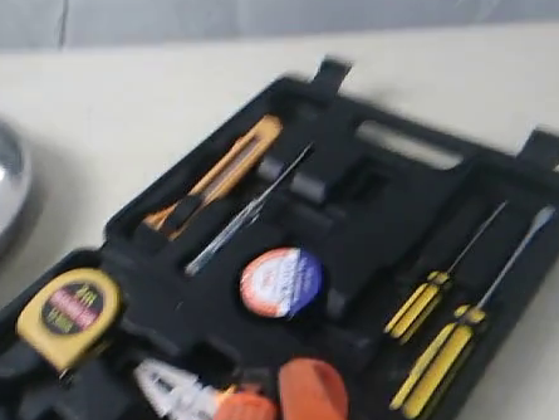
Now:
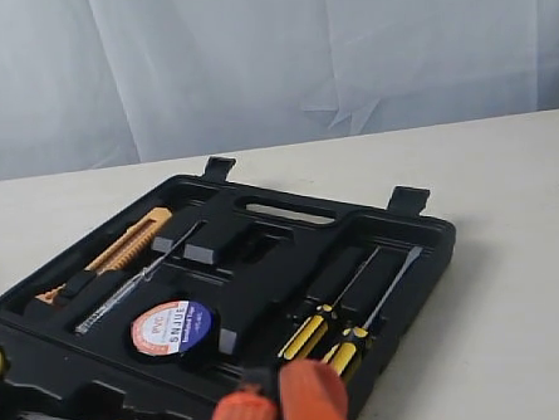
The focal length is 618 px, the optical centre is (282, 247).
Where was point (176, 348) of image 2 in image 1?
[286, 310]
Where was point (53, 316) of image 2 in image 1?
[163, 249]
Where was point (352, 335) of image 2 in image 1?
[466, 315]
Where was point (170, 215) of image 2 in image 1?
[279, 129]
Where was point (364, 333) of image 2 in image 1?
[480, 316]
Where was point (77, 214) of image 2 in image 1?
[177, 109]
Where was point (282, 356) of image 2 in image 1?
[389, 332]
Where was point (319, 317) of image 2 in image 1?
[432, 288]
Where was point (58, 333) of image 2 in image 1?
[169, 274]
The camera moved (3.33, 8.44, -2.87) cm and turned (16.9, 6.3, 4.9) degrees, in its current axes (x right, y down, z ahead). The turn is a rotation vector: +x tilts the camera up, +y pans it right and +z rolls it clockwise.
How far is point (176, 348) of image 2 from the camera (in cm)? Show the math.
Match in image 1: (286, 310)
Lens distortion: small
Corrected for the turn = (286, 310) rotated by (-16.9, -6.3, -4.9) degrees = (229, 509)
Parallax in y = 509 - 348 = 161 px
Pixels from centre = 509 - 247 = 262 px
Depth = (focal length · move down - pixels from centre · move ahead) / parallax = (618 · 8.44 - 262 · (-2.87)) / 161 = (5215.92 - (-751.94)) / 161 = 5967.86 / 161 = 37.1 cm
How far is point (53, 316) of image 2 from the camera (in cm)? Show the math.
Match in image 1: (163, 249)
Lens distortion: small
Corrected for the turn = (163, 249) rotated by (-16.9, -6.3, -4.9) degrees = (91, 454)
Parallax in y = 454 - 316 = 138 px
Pixels from centre = 454 - 247 = 207 px
Depth = (focal length · move down - pixels from centre · move ahead) / parallax = (618 · 8.44 - 207 · (-2.87)) / 138 = (5215.92 - (-594.09)) / 138 = 5810.01 / 138 = 42.1 cm
